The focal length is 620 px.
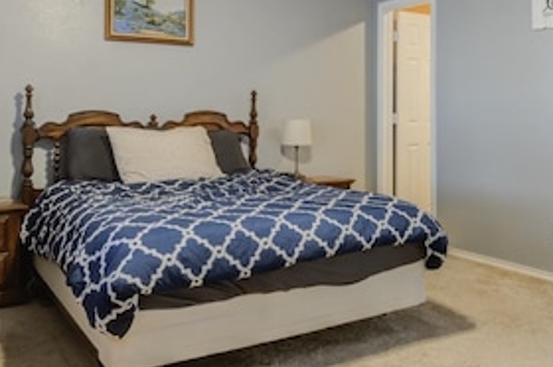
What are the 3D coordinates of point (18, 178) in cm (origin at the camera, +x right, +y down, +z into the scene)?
(-160, -6, 421)

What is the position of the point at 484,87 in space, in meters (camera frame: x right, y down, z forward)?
(1.53, -0.70, 4.29)

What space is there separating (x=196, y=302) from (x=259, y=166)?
2.47 metres

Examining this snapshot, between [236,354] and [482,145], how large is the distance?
2.41 metres

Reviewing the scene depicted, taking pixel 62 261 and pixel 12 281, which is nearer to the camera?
pixel 62 261

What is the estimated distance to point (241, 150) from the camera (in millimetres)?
4645

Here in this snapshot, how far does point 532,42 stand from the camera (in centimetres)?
390

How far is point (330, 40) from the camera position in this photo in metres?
5.15

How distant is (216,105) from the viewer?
15.6 ft

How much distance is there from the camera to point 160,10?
4.46 metres

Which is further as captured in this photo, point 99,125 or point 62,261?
point 99,125

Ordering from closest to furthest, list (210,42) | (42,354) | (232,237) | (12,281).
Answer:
1. (232,237)
2. (42,354)
3. (12,281)
4. (210,42)

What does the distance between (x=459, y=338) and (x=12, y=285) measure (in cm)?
255

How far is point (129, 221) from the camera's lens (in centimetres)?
268

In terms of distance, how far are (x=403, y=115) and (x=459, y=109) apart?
34.5 inches

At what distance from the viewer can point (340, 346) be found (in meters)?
2.99

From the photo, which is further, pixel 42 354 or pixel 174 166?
pixel 174 166

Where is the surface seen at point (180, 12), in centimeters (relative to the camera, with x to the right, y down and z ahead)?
(-68, -125, 453)

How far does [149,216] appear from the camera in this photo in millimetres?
2799

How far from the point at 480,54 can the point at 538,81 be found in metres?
0.56

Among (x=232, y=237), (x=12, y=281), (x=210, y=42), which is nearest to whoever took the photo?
(x=232, y=237)

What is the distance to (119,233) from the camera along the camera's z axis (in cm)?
252

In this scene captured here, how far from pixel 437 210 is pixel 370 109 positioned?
114cm
